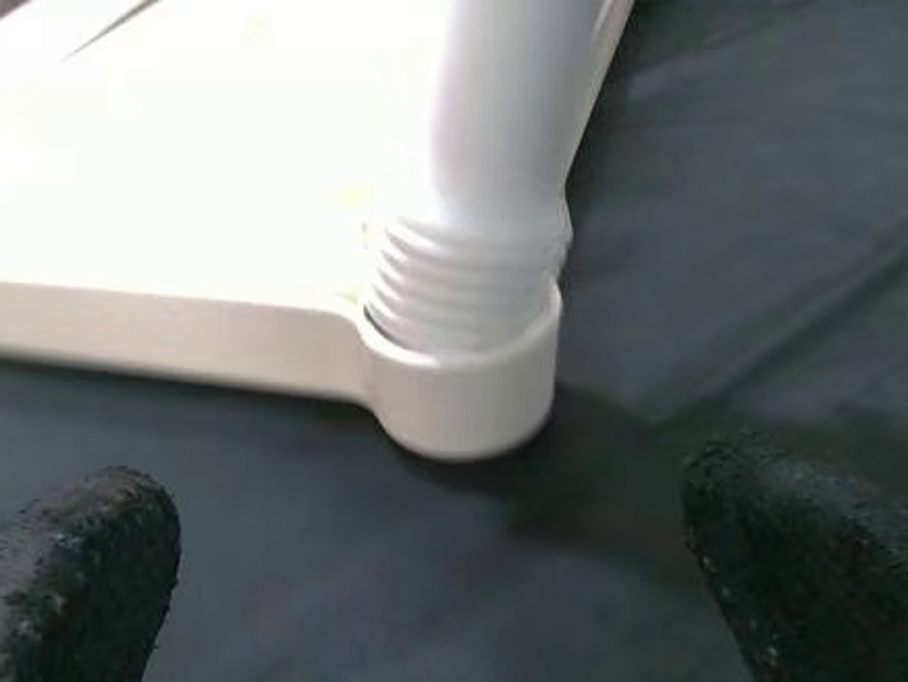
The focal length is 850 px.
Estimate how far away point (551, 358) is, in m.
0.231
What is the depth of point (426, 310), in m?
0.213
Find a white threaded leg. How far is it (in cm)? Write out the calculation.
Pixel: (472, 244)
Endpoints: (427, 109), (572, 147)
Apparent size = √((572 - 427)² + (147 - 109)²) = 150 px
Actual size ≈ 3.5 cm
Depth = focal length × actual size / apparent size = 850 × 3.5 / 150 = 19.8 cm
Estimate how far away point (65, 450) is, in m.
0.255
